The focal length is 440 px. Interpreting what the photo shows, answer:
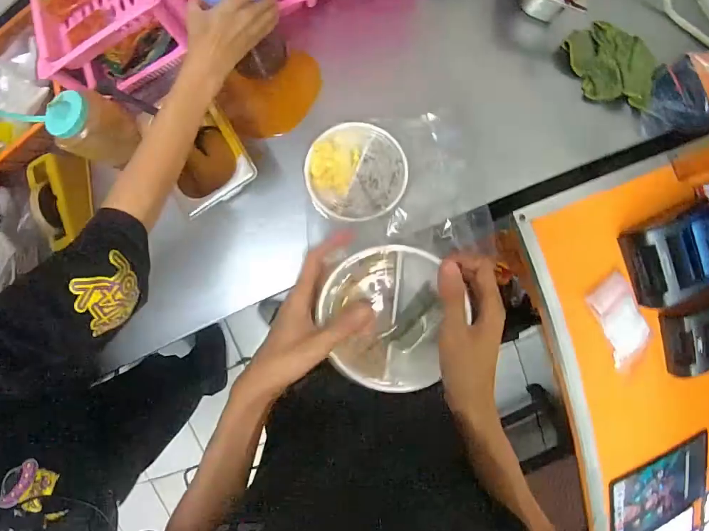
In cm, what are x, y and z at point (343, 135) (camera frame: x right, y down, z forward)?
(-1.1, -16.8, 55.0)

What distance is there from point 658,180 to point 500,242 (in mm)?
312

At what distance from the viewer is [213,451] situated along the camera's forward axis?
351 millimetres

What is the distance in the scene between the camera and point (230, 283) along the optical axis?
62.5cm

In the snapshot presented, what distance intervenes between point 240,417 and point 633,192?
2.154 feet

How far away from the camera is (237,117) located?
627mm

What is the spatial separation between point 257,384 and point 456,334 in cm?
16.8

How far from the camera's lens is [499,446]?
0.335 meters

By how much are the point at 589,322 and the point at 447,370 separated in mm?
386

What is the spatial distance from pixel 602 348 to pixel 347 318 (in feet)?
1.517

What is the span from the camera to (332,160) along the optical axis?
55.2cm

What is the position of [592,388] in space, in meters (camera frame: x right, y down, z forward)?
(0.376, 0.179, 0.594)

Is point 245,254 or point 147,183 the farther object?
point 245,254

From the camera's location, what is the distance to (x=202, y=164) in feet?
1.949

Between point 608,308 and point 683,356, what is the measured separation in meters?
0.176

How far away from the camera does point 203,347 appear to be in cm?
145.1

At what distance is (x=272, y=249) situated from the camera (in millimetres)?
627

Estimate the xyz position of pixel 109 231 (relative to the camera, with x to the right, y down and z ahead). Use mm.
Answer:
(-234, -39, 377)

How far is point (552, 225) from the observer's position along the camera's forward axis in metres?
0.607
